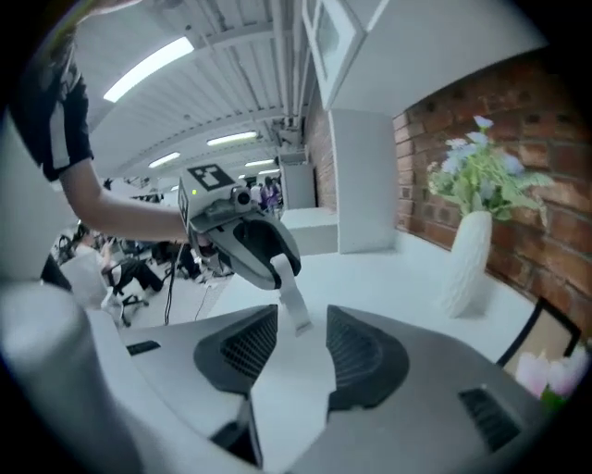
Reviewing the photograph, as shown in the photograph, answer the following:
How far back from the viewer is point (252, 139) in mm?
3178

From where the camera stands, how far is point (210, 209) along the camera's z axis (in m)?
0.15

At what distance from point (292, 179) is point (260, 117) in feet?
5.24

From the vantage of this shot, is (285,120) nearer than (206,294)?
No

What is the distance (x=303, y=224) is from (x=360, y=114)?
78.9cm

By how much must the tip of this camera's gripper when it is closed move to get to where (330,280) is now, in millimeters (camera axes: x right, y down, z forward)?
(90, 60, 252)

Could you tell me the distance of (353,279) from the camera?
0.35 m

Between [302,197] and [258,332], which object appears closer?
[258,332]

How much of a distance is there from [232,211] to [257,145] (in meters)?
4.16

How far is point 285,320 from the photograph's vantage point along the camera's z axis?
24.4cm

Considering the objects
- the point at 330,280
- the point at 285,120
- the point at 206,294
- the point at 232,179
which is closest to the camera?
the point at 232,179

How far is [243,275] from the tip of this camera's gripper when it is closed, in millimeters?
63

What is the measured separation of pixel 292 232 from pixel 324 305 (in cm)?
74.9

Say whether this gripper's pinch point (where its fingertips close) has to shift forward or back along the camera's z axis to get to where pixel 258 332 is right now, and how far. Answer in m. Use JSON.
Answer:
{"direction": "back", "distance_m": 0.023}

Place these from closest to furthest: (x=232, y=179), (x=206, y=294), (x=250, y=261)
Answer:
(x=250, y=261), (x=232, y=179), (x=206, y=294)

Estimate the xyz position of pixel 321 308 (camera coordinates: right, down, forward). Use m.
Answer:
(0.045, 0.147, 0.268)

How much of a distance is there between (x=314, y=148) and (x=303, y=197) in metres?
0.87

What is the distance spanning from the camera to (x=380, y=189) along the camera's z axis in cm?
43.0

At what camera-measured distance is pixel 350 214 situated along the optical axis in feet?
1.50

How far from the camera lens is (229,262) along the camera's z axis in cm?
14.2

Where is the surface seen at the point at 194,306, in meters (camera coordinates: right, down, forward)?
(-0.999, 0.663, 1.071)

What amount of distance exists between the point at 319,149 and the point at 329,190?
0.71m

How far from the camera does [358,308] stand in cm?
25.6

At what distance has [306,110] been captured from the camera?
2.07 meters

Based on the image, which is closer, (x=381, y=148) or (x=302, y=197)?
(x=381, y=148)

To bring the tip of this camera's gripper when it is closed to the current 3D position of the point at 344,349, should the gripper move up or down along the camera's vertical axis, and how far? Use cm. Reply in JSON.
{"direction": "down", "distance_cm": 2.3}

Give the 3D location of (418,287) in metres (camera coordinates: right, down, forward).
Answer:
(0.298, 0.125, 0.276)
